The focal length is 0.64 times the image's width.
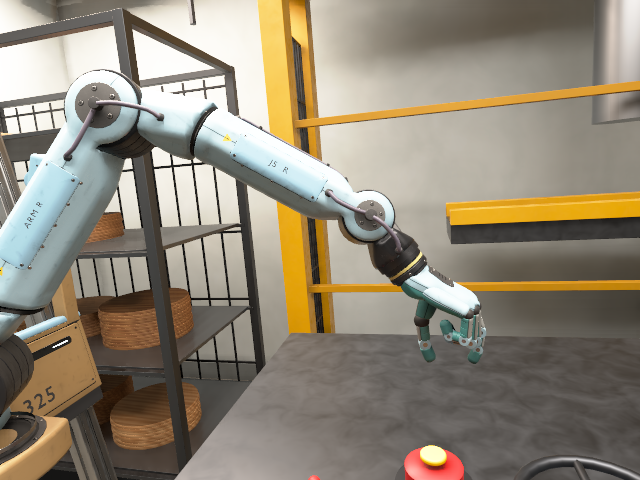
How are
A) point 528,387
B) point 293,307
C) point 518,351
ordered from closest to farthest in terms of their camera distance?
1. point 528,387
2. point 518,351
3. point 293,307

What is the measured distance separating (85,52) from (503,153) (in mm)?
2713

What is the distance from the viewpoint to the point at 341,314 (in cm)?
263.1

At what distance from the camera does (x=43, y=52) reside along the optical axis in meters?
2.63

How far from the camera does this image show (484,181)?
2.30 m

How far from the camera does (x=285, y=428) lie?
0.77m

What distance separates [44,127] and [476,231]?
103.93 inches

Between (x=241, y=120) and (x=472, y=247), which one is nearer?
(x=241, y=120)

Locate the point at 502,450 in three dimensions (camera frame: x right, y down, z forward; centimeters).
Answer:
(29.2, 33.7, 66.2)

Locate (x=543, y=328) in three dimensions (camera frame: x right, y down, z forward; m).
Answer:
(1.270, 0.503, 2.354)

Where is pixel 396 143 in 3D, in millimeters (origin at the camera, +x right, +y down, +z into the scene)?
(439, -553, 2375)

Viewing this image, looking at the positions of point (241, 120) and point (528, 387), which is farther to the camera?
point (528, 387)

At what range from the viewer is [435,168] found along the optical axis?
2.35 m

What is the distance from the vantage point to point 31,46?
2549mm

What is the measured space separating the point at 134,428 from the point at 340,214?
148.8cm

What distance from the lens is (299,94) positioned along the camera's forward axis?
1.93m

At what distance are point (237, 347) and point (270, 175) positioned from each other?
2.50m

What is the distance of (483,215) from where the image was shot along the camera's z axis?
1602 millimetres

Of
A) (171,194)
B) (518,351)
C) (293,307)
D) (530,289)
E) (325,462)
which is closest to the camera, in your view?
(325,462)

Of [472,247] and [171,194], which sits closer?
[472,247]

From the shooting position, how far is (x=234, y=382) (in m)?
2.10

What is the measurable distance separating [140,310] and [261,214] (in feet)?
3.90

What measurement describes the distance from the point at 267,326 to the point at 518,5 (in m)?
2.33
